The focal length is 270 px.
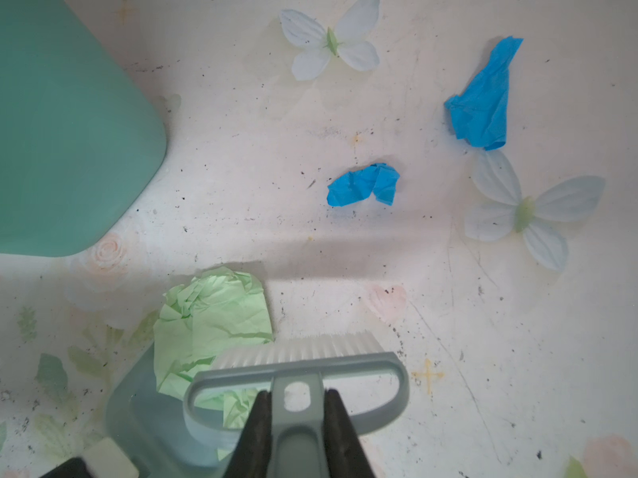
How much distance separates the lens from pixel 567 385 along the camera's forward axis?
8.86 inches

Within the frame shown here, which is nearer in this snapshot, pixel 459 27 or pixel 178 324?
pixel 178 324

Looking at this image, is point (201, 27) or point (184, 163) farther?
point (201, 27)

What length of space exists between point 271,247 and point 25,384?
0.934ft

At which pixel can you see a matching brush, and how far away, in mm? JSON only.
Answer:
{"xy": [295, 362], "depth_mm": 98}

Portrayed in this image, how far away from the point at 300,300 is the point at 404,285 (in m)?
0.09

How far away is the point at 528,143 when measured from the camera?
26.1 centimetres

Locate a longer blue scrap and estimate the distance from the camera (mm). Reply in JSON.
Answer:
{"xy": [480, 103], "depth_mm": 263}

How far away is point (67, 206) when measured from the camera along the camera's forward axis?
8.11 inches

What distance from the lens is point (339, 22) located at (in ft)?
0.96

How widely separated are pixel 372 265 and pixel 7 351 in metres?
0.38

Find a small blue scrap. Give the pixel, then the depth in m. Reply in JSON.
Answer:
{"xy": [364, 184], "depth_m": 0.253}

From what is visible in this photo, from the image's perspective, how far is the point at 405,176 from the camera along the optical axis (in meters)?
0.26

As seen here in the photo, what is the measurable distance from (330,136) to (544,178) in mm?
192

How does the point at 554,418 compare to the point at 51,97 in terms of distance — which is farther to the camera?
the point at 554,418

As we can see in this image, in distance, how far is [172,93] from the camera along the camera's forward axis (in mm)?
289

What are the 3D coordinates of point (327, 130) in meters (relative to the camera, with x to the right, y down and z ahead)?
(0.006, -0.100, 0.273)

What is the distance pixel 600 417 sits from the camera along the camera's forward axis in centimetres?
22.0

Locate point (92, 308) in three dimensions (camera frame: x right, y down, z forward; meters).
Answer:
(-0.231, 0.067, 0.252)

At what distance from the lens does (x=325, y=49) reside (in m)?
0.29
